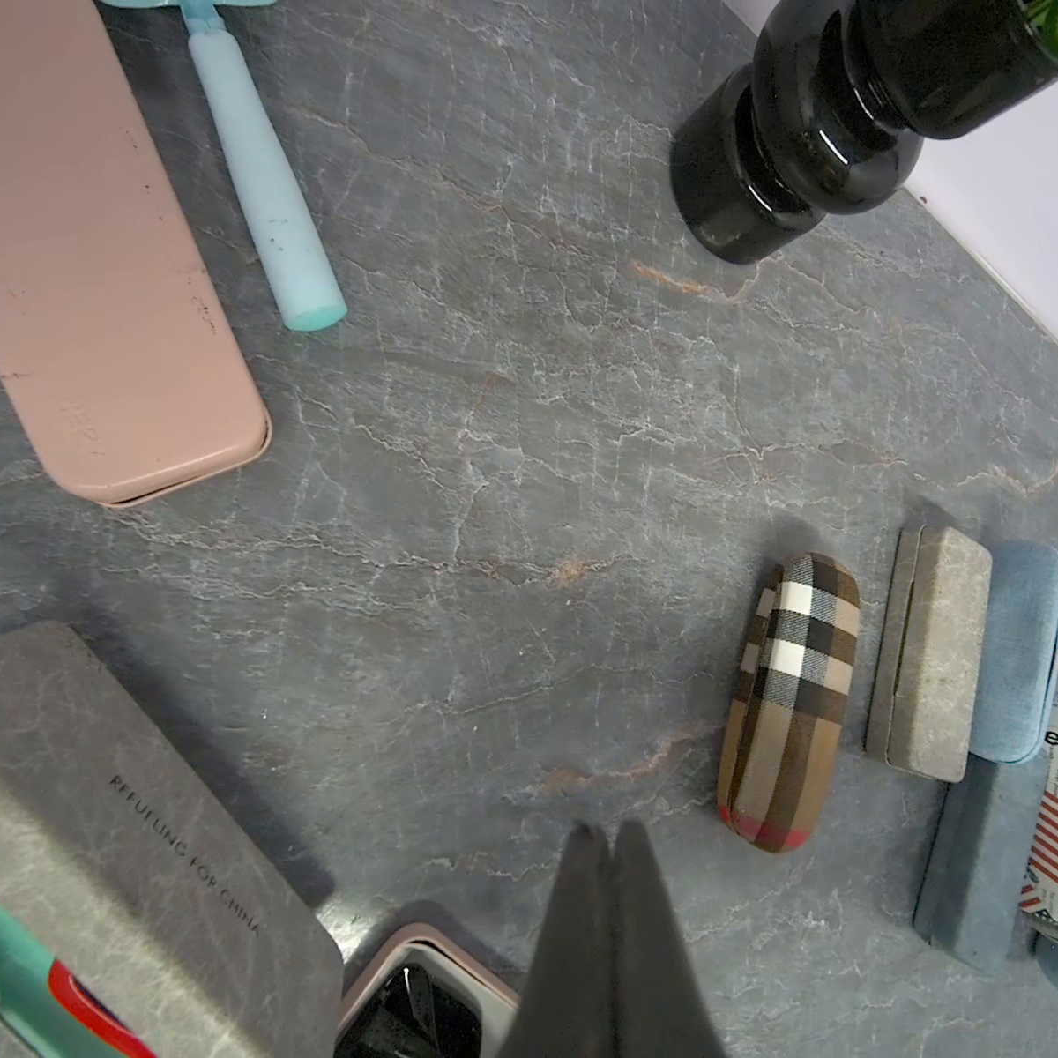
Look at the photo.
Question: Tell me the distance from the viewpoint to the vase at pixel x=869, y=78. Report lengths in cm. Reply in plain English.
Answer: Seen from the camera, the vase at pixel x=869, y=78 lies at a depth of 26.2 cm.

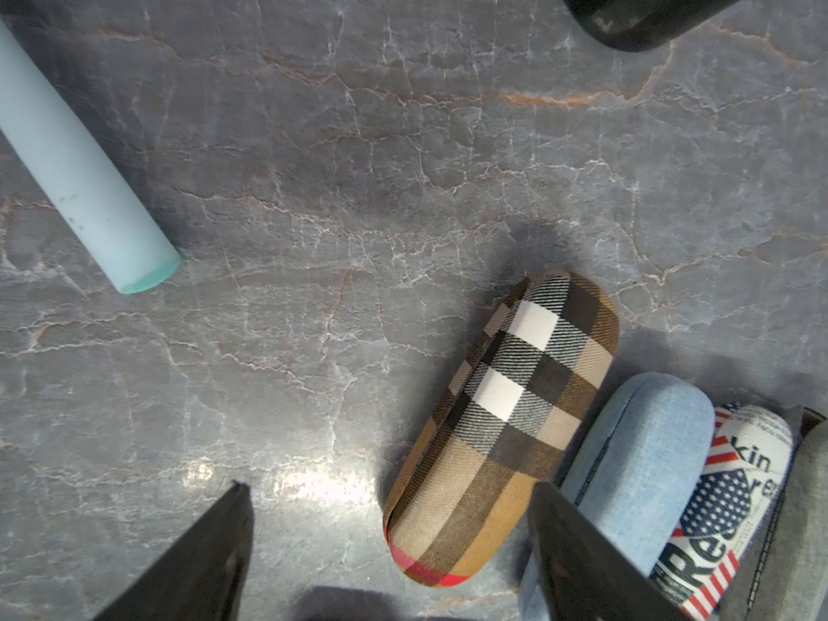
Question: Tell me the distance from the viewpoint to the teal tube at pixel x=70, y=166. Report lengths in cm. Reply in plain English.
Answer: Seen from the camera, the teal tube at pixel x=70, y=166 lies at a depth of 12.2 cm.

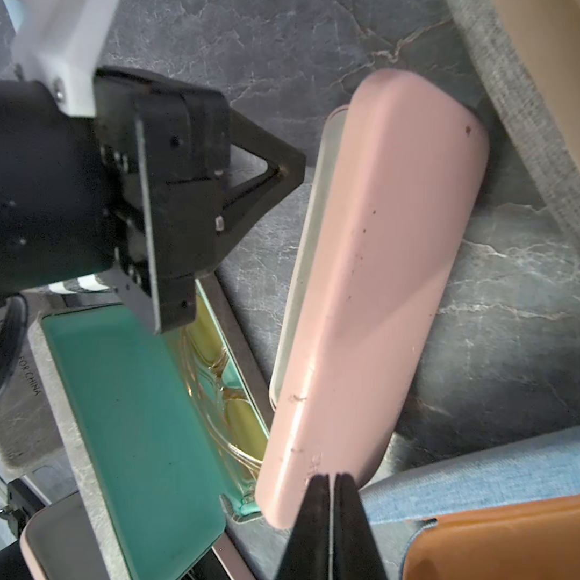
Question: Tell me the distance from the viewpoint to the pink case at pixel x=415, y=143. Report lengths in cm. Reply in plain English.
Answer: Seen from the camera, the pink case at pixel x=415, y=143 lies at a depth of 12.1 cm.

